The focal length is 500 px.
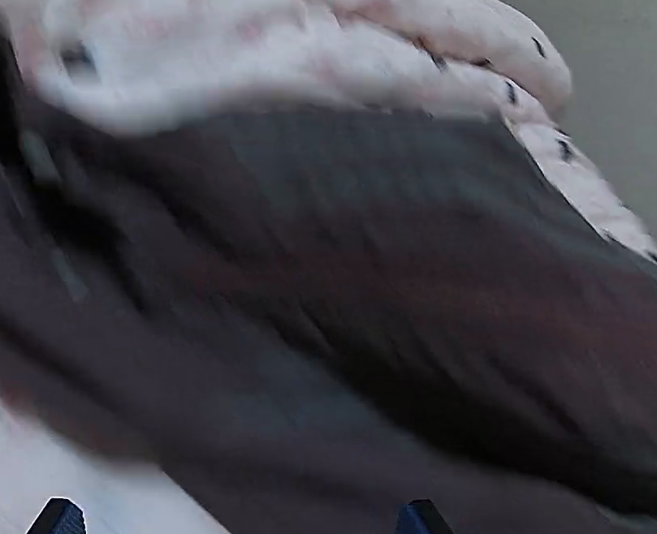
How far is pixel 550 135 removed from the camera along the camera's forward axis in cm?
58.1

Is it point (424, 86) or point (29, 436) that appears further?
point (424, 86)

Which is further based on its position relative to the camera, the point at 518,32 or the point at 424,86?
the point at 518,32

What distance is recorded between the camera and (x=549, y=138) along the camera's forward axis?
574 millimetres

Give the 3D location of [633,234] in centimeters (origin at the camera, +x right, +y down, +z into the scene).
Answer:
(34.6, -5.5, 49.1)

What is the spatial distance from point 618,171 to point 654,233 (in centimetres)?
20.4

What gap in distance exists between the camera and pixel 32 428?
145 millimetres

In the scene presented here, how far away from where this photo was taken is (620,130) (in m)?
1.230

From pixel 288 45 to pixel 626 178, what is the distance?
48.95 inches

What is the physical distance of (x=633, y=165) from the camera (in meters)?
1.213

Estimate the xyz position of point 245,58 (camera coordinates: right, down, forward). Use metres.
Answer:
(-0.053, -0.156, 0.342)

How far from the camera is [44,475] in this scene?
13.5 centimetres

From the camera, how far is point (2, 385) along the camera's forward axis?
0.496ft

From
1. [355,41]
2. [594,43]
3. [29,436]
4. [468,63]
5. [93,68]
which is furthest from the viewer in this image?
[594,43]

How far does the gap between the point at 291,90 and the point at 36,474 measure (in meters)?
0.301

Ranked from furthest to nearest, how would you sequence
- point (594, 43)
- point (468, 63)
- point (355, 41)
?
point (594, 43)
point (468, 63)
point (355, 41)

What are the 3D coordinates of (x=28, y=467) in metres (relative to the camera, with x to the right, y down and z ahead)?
(-0.100, 0.065, 0.135)

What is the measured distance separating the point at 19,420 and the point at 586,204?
1.741 ft

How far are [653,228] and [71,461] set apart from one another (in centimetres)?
144.7

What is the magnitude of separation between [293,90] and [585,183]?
37.0cm

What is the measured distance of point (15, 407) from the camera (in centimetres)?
14.8

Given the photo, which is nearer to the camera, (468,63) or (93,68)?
(93,68)

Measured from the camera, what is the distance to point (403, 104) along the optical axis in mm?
416
